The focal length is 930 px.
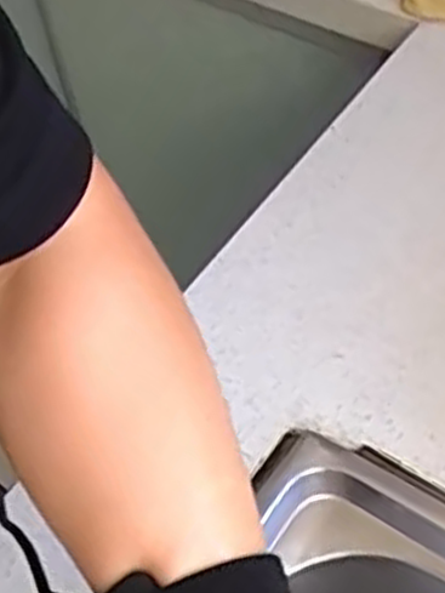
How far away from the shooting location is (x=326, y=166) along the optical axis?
66.5cm

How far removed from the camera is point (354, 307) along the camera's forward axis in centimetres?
59.0

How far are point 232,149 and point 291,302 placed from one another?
394 mm

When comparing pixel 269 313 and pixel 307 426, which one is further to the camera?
pixel 269 313

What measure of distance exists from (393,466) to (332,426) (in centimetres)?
4.2

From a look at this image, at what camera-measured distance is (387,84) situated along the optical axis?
2.372 ft

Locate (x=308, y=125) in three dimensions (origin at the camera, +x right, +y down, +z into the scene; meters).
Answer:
(0.084, -0.165, 0.892)

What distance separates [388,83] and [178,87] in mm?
307

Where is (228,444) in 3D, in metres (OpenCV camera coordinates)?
(0.002, 0.049, 0.306)

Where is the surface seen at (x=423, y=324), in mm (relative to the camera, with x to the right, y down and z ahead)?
(125, 17, 570)

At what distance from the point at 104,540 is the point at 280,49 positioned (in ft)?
2.219

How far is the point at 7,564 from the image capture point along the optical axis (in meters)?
0.500

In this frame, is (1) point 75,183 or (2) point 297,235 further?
(2) point 297,235

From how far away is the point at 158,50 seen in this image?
3.167 ft

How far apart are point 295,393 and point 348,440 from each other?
0.043 meters

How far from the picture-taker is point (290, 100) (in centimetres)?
89.7

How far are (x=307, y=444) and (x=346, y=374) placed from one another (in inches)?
2.14

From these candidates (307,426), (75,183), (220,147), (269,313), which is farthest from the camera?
(220,147)

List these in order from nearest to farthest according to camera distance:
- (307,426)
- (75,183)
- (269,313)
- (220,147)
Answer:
(75,183)
(307,426)
(269,313)
(220,147)

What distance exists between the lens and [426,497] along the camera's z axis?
504mm

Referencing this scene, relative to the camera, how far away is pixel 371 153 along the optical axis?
2.227ft

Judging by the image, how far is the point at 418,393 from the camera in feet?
1.771
